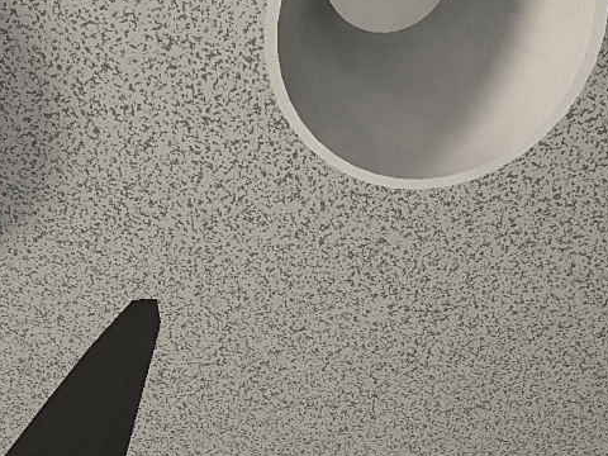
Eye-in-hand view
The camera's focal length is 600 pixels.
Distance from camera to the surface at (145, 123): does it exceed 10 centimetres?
Yes

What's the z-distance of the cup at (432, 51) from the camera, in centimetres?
20.9 centimetres

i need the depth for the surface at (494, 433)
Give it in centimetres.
36.8 centimetres

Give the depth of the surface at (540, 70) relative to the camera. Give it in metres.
0.157 metres

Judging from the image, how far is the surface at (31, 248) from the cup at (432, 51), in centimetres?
21.2 centimetres

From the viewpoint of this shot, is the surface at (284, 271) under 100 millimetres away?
No

